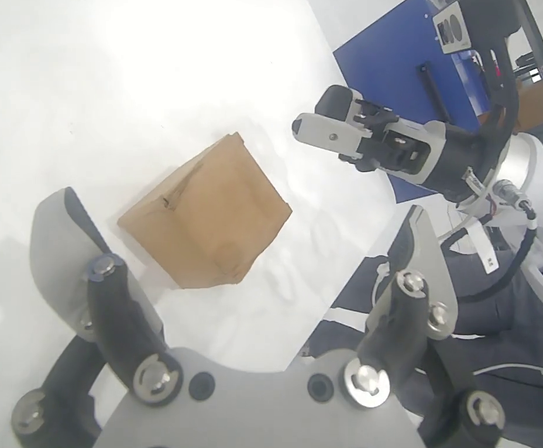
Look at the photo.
From where this photo was taken, how far away is point <1, 268>? roughly 16.5cm
Camera distance of point <111, 320>? roughly 6.7cm
Could you check which is nearer to the camera, the grey metal palm plate at <250, 428> or point <401, 136>? the grey metal palm plate at <250, 428>
What's the camera depth reading for point <442, 37>? roughly 20.2cm
Please report the distance between the lens and point <346, 158>. roughly 20.9cm
Depth-wise, point <318, 167> or point <103, 291>: which comes first? point <103, 291>
